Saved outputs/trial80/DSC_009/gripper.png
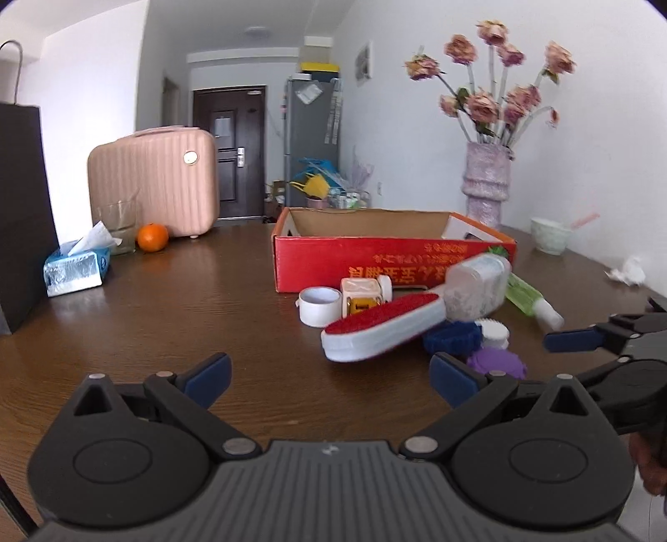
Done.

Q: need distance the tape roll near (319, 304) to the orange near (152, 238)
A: 0.409 meters
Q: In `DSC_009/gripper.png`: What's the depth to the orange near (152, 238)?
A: 0.517 meters
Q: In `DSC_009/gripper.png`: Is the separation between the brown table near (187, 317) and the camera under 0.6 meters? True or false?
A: True
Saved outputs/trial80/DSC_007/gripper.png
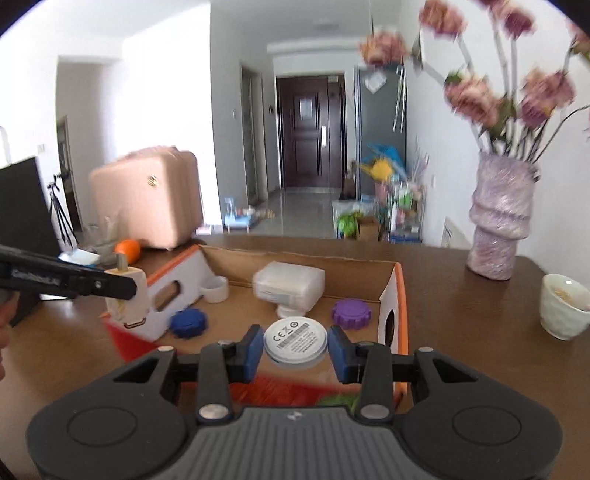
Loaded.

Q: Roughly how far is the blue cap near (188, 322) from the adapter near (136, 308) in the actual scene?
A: 0.159 meters
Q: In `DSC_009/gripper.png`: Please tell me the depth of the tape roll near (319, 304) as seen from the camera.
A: 0.295 meters
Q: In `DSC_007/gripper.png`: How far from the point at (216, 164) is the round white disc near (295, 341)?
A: 2.908 meters
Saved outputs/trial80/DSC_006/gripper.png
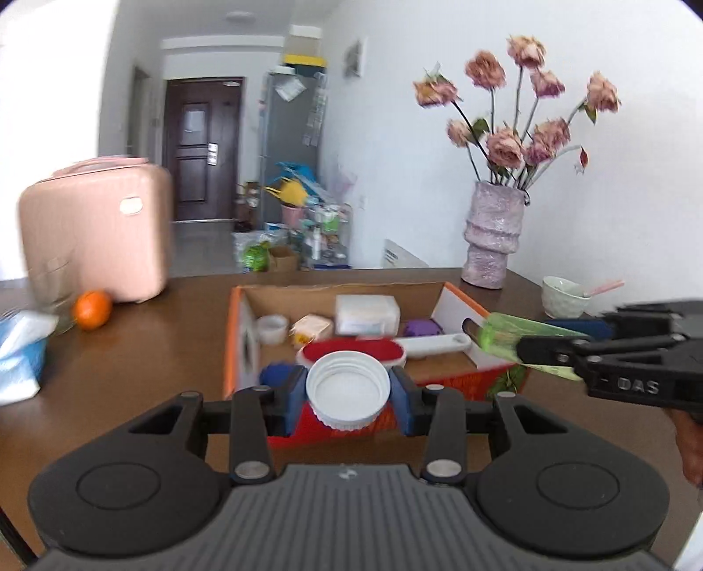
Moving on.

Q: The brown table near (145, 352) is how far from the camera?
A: 0.377 meters
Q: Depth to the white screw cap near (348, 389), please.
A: 0.139 meters
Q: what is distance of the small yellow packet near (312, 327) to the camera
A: 0.423 meters
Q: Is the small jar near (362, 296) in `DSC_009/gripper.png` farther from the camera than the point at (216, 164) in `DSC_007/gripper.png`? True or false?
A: False
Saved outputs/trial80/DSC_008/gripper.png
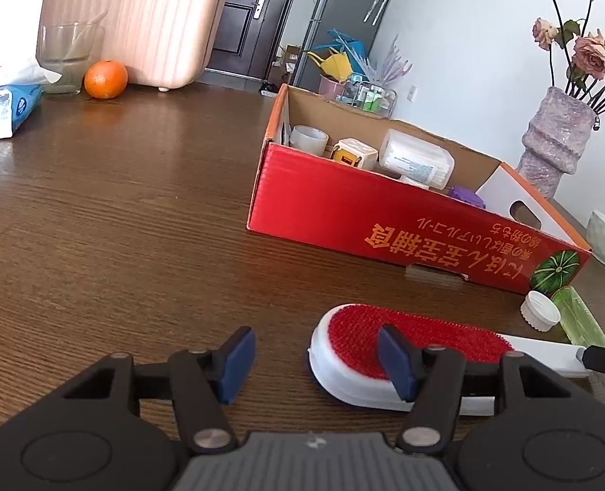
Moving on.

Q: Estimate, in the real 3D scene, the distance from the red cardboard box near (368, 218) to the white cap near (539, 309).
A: 0.178 meters
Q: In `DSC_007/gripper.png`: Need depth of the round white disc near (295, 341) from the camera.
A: 0.133 meters
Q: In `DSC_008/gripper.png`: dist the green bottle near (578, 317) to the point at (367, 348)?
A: 0.246 meters
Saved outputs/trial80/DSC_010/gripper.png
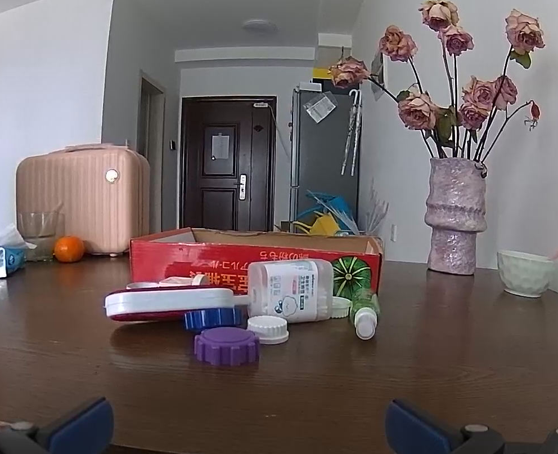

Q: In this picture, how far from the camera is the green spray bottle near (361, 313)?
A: 0.392 meters
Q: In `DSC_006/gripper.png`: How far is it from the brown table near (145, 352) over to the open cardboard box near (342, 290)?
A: 0.295 meters
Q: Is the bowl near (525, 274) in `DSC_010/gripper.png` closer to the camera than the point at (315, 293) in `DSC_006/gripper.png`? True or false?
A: False
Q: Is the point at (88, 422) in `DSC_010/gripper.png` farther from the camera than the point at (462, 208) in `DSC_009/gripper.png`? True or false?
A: False
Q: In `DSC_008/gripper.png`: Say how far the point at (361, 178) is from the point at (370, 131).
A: 0.231 meters
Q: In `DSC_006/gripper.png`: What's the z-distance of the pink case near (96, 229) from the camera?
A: 0.405 meters
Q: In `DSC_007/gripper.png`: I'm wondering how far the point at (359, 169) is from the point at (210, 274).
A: 2.734 meters
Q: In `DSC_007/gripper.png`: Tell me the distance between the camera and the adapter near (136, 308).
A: 0.191 meters
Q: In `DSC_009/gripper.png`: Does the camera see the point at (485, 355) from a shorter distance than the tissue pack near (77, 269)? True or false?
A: True
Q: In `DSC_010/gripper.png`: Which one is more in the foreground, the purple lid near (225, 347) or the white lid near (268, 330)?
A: The purple lid
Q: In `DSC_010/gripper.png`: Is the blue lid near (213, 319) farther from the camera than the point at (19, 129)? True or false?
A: False
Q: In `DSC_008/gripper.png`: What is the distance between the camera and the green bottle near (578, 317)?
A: 0.253 meters
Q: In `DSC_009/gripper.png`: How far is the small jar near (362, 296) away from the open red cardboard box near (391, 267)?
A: 0.077 meters
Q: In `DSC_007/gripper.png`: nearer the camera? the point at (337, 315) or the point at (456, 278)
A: The point at (337, 315)
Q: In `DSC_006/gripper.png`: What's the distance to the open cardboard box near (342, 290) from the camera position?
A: 0.474 meters
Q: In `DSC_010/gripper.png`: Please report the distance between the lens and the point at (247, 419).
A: 0.231 meters
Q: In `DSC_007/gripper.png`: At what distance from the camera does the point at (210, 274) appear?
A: 0.459 meters
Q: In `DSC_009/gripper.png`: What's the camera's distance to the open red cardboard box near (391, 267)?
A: 0.362 meters
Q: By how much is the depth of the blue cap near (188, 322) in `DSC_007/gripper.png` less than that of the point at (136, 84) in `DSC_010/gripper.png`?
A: 3.254 meters
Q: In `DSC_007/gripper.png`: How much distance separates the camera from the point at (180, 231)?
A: 0.598 meters
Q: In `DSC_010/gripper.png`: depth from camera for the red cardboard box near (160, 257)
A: 0.513 meters
